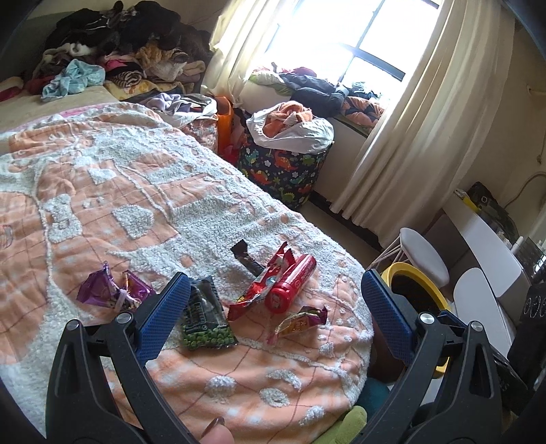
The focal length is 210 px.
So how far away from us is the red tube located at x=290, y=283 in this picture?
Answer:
It's roughly 21.7 cm from the lens.
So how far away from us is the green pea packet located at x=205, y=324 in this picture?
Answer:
It's roughly 15.9 cm from the lens.
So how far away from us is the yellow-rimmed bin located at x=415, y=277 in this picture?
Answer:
It's roughly 39.5 cm from the lens.
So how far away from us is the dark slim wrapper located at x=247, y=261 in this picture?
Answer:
It's roughly 23.9 cm from the lens.
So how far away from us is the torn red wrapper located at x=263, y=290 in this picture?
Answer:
It's roughly 20.4 cm from the lens.
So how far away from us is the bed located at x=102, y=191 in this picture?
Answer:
It's roughly 22.3 cm from the lens.
